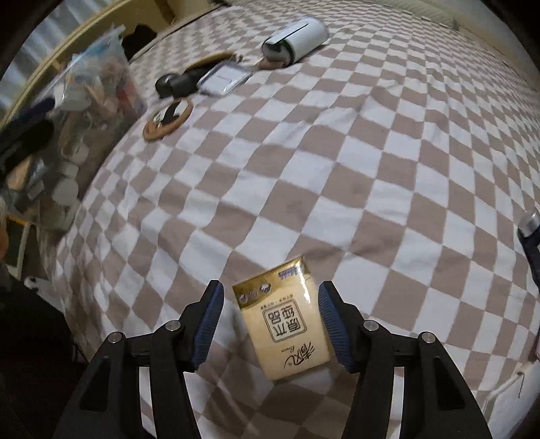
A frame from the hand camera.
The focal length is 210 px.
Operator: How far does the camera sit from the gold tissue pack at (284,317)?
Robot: approximately 11.7 cm
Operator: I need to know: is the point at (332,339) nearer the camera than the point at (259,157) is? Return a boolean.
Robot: true
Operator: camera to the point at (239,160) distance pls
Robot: approximately 20.8 cm
